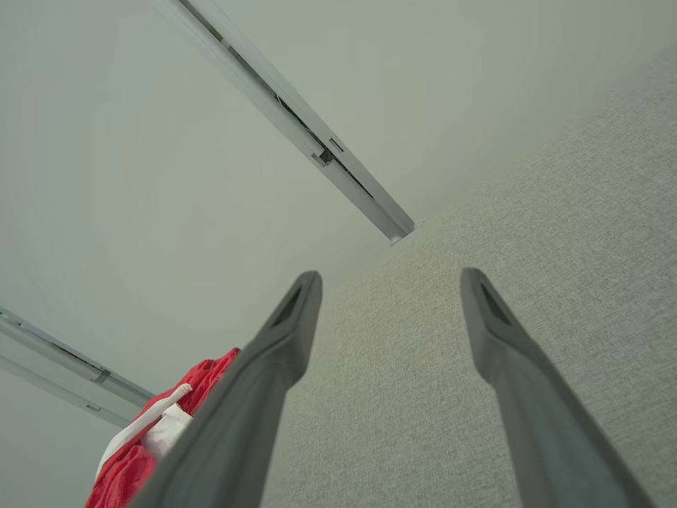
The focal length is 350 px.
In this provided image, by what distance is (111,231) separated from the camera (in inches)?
35.25

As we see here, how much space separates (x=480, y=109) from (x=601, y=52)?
22.4 cm

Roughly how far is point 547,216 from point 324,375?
0.858ft

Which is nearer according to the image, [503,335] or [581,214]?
[503,335]

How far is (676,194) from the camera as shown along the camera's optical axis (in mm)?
199

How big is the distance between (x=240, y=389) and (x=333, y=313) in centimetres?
38.6

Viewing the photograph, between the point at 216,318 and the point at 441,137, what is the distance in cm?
75.7

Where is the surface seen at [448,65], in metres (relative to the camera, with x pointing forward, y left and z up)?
(0.604, -0.197, 0.340)

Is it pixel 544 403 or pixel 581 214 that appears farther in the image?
pixel 581 214

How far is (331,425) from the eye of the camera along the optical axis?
0.30m

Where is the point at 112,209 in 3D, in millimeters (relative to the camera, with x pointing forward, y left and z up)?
(863, 523, 104)

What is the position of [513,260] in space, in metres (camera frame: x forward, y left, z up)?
(0.270, -0.143, -0.006)

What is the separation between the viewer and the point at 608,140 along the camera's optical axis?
0.28 metres

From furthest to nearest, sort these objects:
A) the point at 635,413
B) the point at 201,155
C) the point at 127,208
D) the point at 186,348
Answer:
the point at 186,348, the point at 127,208, the point at 201,155, the point at 635,413

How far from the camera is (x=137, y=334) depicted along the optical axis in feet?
3.53

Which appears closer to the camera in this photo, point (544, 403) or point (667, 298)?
point (544, 403)

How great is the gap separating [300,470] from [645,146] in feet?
1.27

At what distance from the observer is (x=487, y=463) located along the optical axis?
186mm

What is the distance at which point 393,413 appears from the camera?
0.26 metres

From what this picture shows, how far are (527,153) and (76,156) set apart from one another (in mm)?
895

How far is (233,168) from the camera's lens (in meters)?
0.77

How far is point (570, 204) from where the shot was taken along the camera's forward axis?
265 mm

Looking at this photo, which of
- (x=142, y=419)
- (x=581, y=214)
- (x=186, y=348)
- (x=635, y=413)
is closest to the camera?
(x=635, y=413)
